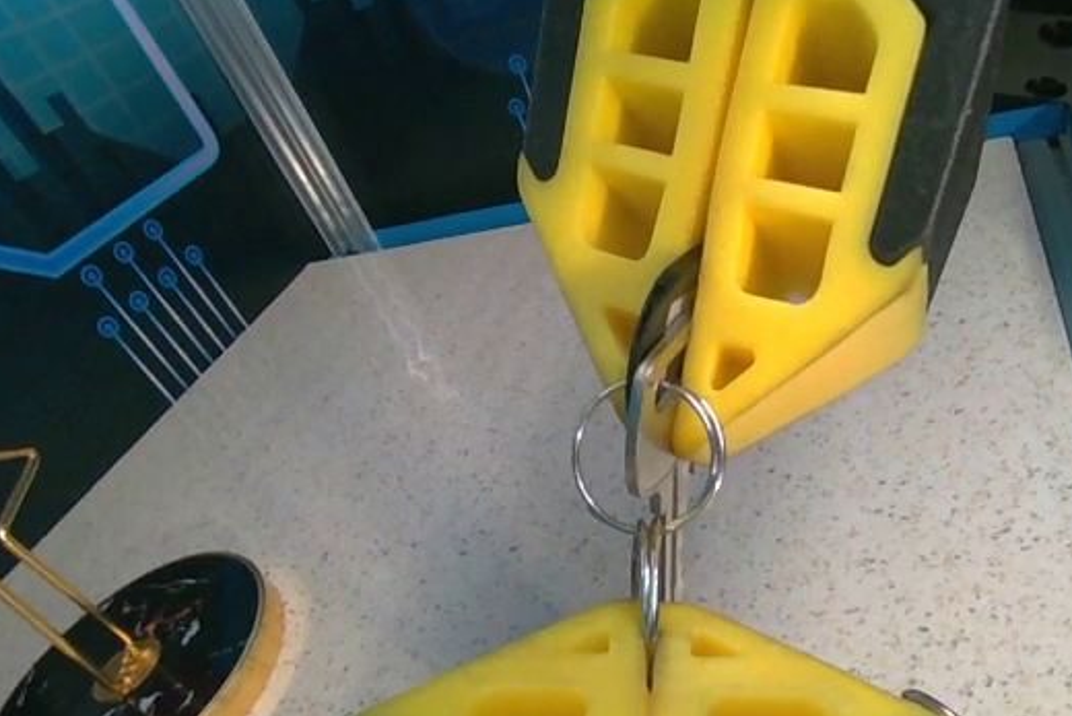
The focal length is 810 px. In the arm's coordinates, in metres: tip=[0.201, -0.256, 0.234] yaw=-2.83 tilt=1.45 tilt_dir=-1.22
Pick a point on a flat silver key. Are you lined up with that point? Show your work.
Flat silver key: at (662, 327)
Going straight down, the gripper lands: below the picture
Offset right in the picture ≈ 0.010 m
Offset up in the picture ≈ 0.024 m
Picture right, in the arm's axes = (cos(yaw), sin(yaw)) = (cos(-2.83), sin(-2.83)) = (-0.952, -0.307)
Picture up, in the arm's axes = (-sin(yaw), cos(yaw)) = (0.307, -0.952)
Move = offset right · picture right + offset up · picture up = 0.010 · (-0.952, -0.307) + 0.024 · (0.307, -0.952) = (-0.002, -0.026) m
Target = tip + move = (0.201, -0.256) + (-0.002, -0.026) = (0.199, -0.282) m
Length of the move = √((-0.002)² + (-0.026)²) = 0.026 m
Lined up (within 0.02 m)? 0.026 ≥ 0.02, so no
